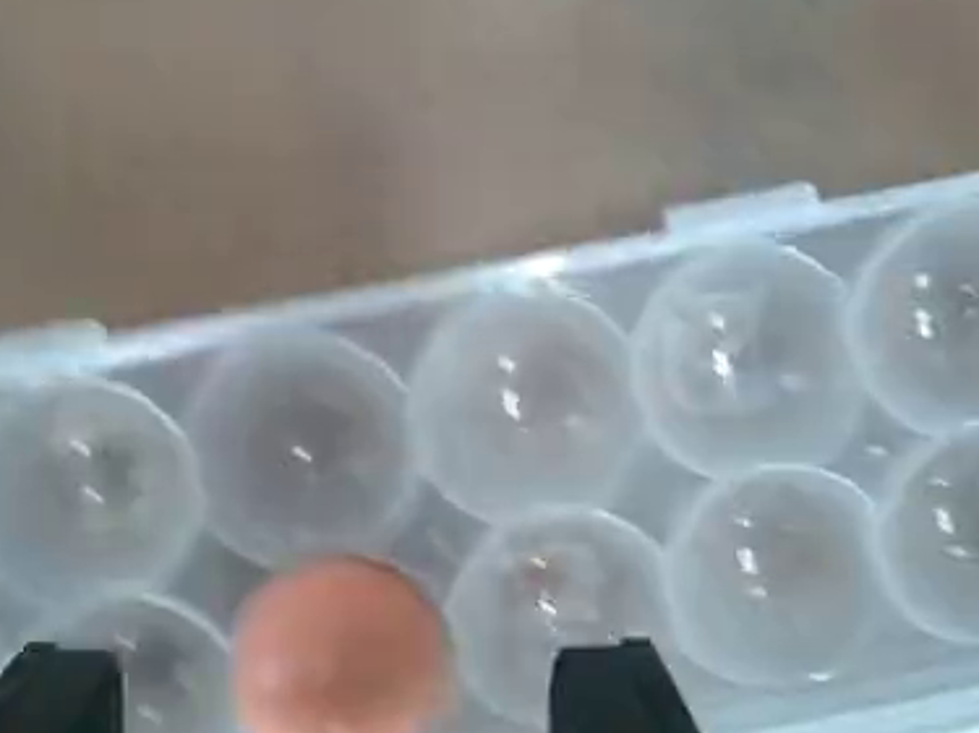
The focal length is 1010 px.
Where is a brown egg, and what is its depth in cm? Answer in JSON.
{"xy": [338, 650], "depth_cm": 19.6}
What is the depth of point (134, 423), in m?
0.21
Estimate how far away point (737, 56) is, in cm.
23.1
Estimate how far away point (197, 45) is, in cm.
22.7
